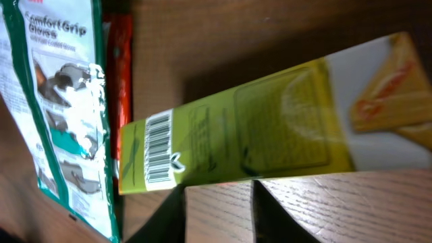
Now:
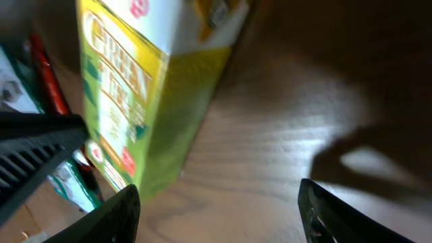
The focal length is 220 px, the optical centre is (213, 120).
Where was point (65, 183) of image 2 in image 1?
[83, 194]
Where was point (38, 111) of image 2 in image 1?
[103, 114]
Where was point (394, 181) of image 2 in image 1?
out of view
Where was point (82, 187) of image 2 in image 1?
[110, 205]
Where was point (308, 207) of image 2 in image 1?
on the gripper
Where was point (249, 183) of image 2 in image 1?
out of view
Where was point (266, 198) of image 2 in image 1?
out of view
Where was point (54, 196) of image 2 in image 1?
[12, 180]
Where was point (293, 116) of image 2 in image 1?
out of view
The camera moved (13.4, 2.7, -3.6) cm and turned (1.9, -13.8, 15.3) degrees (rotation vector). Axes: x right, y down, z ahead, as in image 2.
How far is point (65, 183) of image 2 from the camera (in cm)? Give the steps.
Same point in image 1: (83, 194)
Lens distortion: small
With the camera's turn undone = (83, 194) rotated by (-1.9, 13.8, -15.3) degrees = (167, 218)
Shift in x = 167 − 65 = 102 px
Pixels from centre = 167 − 213 = -46 px
Depth = (focal length × move right − pixels from centre × move ahead) ÷ shift = (220 × 13.4 − (-46) × (-3.6)) ÷ 102 = (2948 − 165.6) ÷ 102 = 2782.4 ÷ 102 = 27.3 cm
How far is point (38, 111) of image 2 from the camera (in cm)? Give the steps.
Same point in image 1: (103, 114)
Lens distortion: small
With the camera's turn undone = (103, 114) rotated by (-1.9, 13.8, -15.3) degrees = (165, 142)
Shift in x = 165 − 38 = 127 px
Pixels from centre = 165 − 213 = -48 px
Depth = (focal length × move right − pixels from centre × move ahead) ÷ shift = (220 × 13.4 − (-48) × (-3.6)) ÷ 127 = (2948 − 172.8) ÷ 127 = 2775.2 ÷ 127 = 21.9 cm
